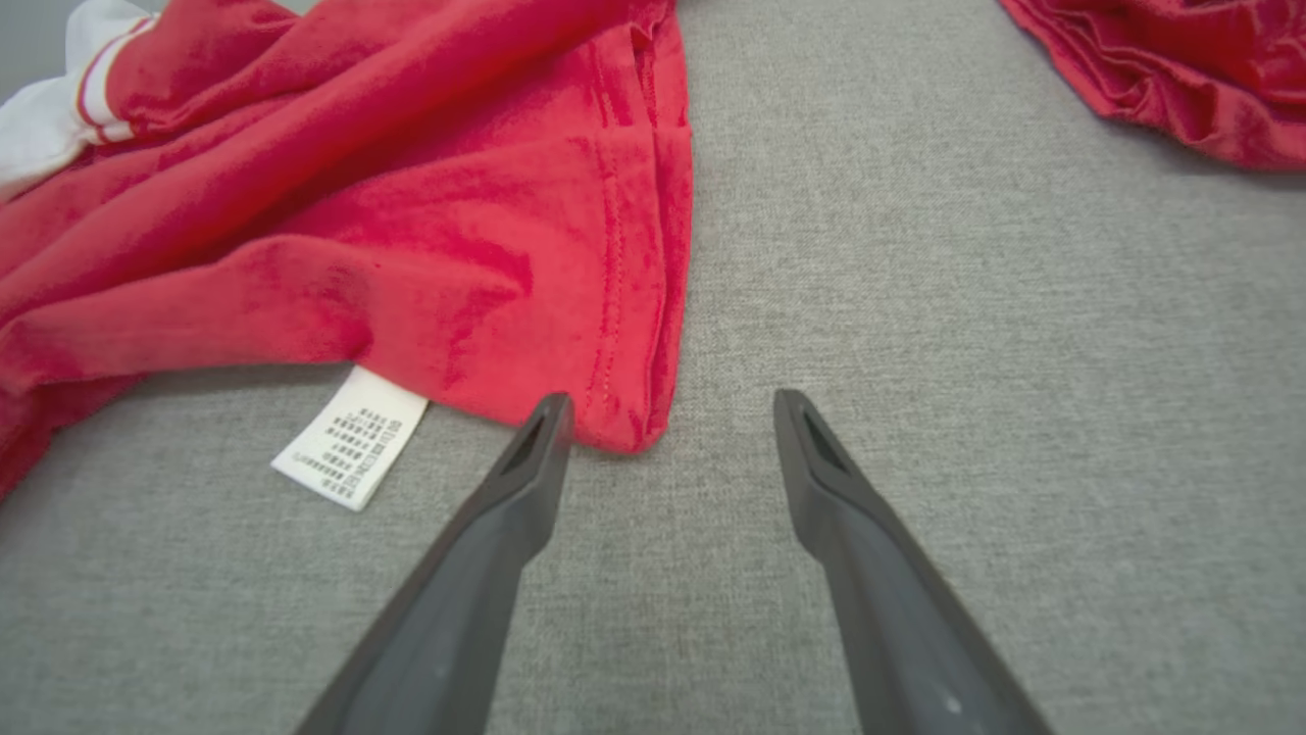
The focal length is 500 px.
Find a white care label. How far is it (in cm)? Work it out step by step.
Pixel: (350, 436)
Opposite edges: (313, 491), (387, 379)
Span in pixels = sqrt((387 - 313)^2 + (491 - 379)^2) = 134 px
Real span ≈ 3.1 cm
Distance = focal length * real span / span in pixels = 500 * 3.1 / 134 = 11.6 cm
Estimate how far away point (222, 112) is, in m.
0.171
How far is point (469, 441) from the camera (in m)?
0.121
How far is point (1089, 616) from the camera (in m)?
0.095
